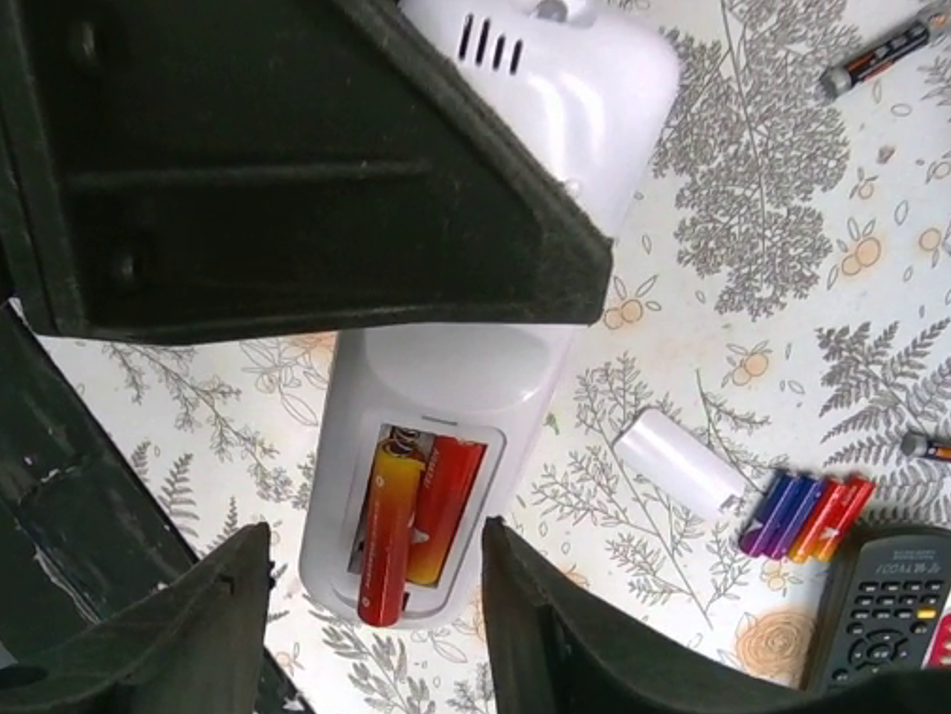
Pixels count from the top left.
Q: Tell me how much farther the gripper must advance to line up with the black remote. (in millimeters)
A: 85
Q: So is the black remote left of the fingers, or right of them?
A: right
